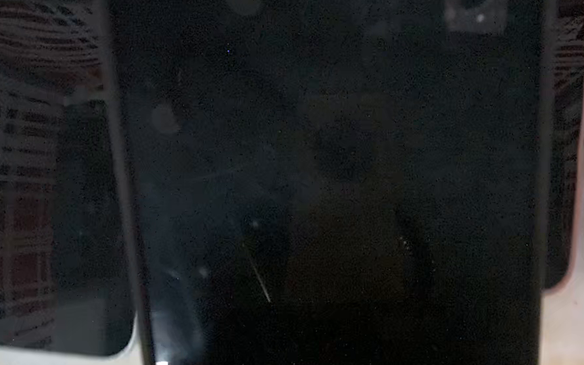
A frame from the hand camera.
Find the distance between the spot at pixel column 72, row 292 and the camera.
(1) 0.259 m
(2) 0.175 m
(2)
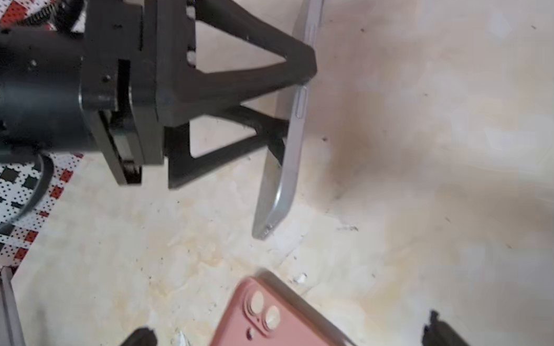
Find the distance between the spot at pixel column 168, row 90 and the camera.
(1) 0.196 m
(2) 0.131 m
(2)
